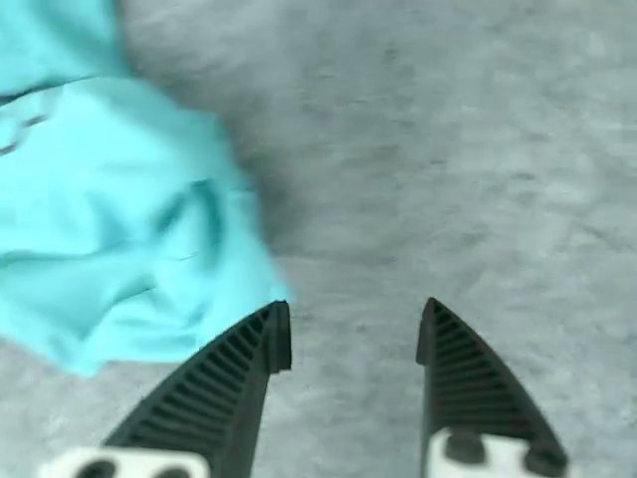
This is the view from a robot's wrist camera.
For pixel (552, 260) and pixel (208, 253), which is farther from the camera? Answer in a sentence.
Pixel (552, 260) is further.
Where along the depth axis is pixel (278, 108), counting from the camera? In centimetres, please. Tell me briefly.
Close to 20.4 cm.
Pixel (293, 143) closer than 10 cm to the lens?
no
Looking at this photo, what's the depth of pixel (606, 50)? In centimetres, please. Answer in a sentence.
I'd say 19.9 cm.
